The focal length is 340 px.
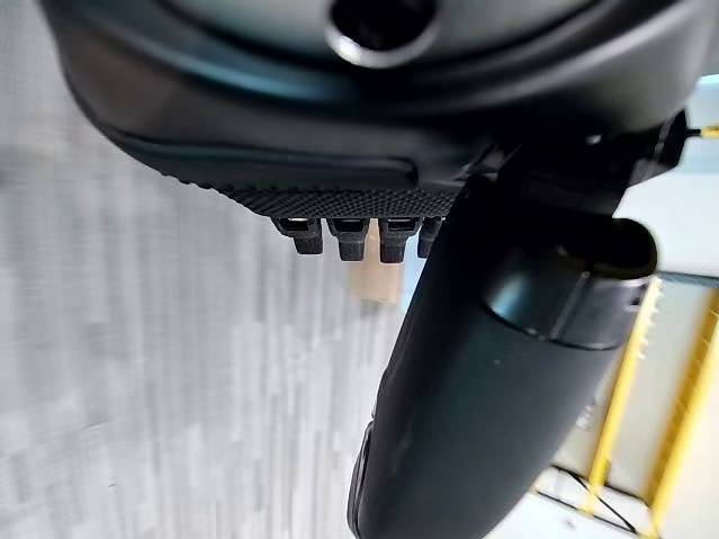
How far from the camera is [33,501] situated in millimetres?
567

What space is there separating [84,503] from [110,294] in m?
0.394

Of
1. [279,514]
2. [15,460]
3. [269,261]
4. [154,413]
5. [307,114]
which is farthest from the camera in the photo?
[279,514]

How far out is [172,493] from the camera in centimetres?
76.8

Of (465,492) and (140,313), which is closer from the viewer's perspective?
(465,492)

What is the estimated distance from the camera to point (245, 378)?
2.885ft

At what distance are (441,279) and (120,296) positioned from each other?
0.737 m

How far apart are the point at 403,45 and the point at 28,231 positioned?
698 millimetres

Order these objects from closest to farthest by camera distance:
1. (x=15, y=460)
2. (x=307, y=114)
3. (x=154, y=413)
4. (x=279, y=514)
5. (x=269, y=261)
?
(x=307, y=114)
(x=15, y=460)
(x=154, y=413)
(x=269, y=261)
(x=279, y=514)

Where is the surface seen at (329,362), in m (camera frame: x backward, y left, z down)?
(-1.130, 0.099, 0.316)

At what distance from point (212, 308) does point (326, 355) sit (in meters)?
0.444

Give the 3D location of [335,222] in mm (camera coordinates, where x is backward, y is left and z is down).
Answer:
(-146, 10, -20)

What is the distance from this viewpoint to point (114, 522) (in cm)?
67.7

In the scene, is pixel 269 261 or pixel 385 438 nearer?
pixel 385 438

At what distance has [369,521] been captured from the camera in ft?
0.241

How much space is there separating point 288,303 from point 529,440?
93.0 cm

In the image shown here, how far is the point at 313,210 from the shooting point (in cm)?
10.4

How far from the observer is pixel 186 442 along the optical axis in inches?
30.59

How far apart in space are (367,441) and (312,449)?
1.203 metres

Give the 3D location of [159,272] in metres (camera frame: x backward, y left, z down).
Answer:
(-0.684, 0.387, 0.009)

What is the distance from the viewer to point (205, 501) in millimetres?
837

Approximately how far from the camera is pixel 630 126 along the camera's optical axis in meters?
0.044

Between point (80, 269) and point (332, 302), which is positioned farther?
point (332, 302)
